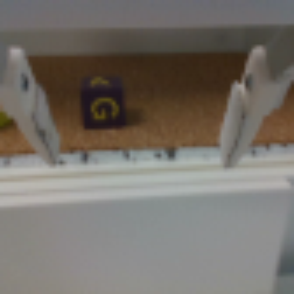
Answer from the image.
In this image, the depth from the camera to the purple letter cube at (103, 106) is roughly 29.8cm.
